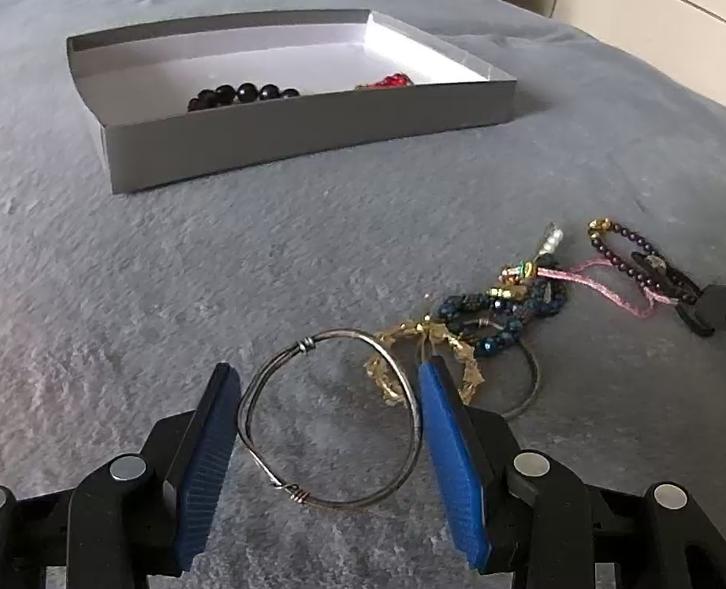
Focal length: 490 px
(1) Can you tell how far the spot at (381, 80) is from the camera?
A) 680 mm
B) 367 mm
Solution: B)
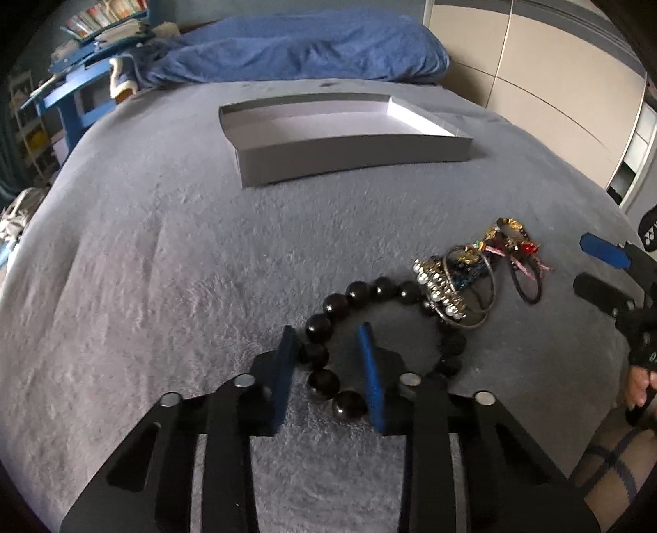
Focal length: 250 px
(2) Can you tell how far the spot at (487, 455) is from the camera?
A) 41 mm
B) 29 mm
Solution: A)
